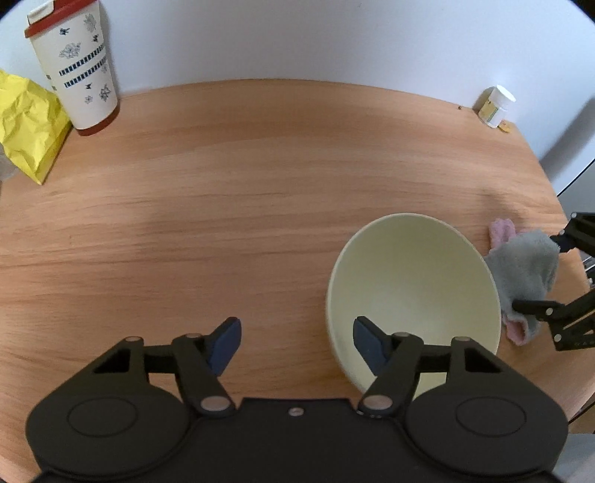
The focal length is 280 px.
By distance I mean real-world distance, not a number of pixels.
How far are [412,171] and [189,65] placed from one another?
11.91 inches

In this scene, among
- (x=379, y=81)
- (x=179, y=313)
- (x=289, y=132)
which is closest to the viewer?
(x=179, y=313)

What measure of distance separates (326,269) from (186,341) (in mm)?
140

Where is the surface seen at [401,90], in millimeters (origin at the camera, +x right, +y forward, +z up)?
(155, 349, 246)

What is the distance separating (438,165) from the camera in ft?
0.93

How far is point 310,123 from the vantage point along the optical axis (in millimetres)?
282

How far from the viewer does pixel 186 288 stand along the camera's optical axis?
19.4cm

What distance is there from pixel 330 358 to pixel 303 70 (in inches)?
13.56

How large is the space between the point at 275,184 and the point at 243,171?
34 mm

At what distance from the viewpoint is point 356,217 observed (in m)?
0.24

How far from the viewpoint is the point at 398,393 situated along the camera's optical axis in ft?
0.20

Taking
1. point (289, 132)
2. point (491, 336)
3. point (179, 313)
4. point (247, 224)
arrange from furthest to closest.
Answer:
point (289, 132) → point (247, 224) → point (179, 313) → point (491, 336)

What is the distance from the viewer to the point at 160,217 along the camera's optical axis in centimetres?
21.4

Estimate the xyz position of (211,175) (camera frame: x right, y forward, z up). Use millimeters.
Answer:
(-80, 238, 70)

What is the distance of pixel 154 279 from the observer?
0.632 feet

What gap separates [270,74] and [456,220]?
29.3cm

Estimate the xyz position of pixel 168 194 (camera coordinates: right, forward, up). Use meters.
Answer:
(-0.116, 0.224, 0.052)

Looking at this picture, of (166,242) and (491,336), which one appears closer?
(491,336)

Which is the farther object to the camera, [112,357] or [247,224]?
[247,224]

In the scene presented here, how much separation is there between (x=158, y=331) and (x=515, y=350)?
1.056 feet

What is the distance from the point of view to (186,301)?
0.19 metres

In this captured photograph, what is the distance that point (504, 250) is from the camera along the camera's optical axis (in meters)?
0.23

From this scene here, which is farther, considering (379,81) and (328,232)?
(379,81)
